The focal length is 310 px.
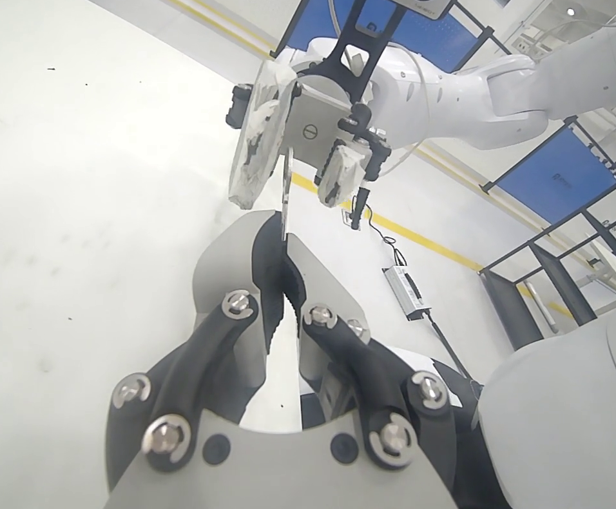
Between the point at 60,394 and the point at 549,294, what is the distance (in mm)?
3836

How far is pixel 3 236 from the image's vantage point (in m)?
0.196

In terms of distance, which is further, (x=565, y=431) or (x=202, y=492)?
(x=565, y=431)

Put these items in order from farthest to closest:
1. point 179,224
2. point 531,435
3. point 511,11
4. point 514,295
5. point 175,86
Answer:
point 511,11
point 514,295
point 175,86
point 531,435
point 179,224

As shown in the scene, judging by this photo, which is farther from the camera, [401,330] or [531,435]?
[401,330]

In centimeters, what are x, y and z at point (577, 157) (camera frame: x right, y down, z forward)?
(328.1, -117.4, 368.5)

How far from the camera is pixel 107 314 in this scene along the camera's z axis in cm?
21.2

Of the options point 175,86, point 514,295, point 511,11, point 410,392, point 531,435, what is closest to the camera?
point 410,392

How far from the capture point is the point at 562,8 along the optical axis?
3.588 meters

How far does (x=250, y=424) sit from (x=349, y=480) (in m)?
0.204

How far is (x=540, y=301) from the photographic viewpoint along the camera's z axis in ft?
9.050

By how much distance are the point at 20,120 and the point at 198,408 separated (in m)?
0.339

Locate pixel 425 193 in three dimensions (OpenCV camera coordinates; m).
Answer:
(1.042, -0.538, 2.759)

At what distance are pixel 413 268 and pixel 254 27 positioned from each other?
2533mm

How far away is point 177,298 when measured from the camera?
25.3cm

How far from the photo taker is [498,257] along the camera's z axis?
2823 mm

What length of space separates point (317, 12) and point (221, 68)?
1.080m

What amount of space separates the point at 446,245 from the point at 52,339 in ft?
8.122

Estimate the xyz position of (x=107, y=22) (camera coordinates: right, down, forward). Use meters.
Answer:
(-0.310, -0.359, 0.422)

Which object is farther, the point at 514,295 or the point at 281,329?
the point at 514,295

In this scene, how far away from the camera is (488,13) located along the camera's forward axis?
3.513 m

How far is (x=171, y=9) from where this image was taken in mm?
2308

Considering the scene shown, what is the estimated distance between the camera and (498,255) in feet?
9.323
